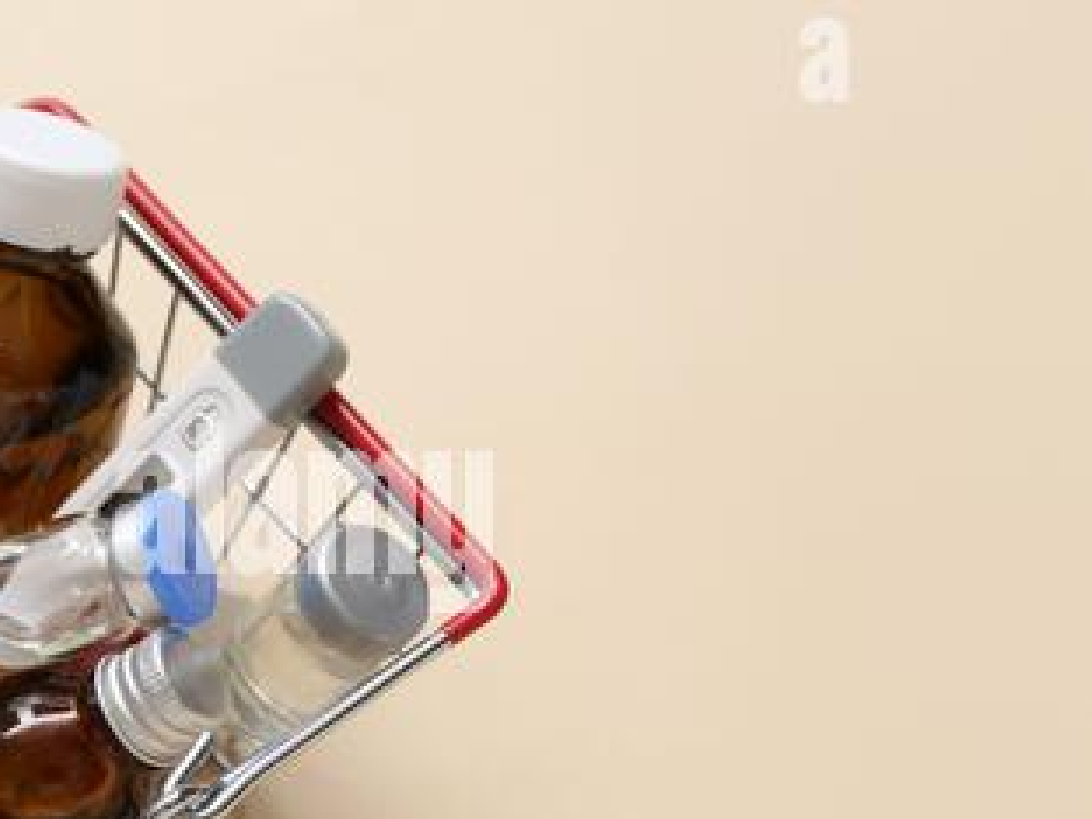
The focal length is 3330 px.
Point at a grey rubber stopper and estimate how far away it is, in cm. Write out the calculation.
Pixel: (362, 593)
Edge pixels: (323, 537), (404, 645)
Span in the image = sqrt((404 - 323)**2 + (645 - 537)**2) = 135 px
Real span ~ 2.1 cm
Depth = focal length * real span / span in the image = 3330 * 2.1 / 135 = 51.8 cm
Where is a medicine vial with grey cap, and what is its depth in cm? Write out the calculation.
Pixel: (302, 638)
Edge pixels: (187, 719), (418, 558)
Span in the image = sqrt((418 - 187)**2 + (719 - 558)**2) = 282 px
Real span ~ 4.3 cm
Depth = focal length * real span / span in the image = 3330 * 4.3 / 282 = 50.8 cm
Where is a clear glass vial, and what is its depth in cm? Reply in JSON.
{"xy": [29, 600], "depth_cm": 50.6}
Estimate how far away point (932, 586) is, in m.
0.707
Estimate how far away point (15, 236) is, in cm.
52.4
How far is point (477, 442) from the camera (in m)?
0.716
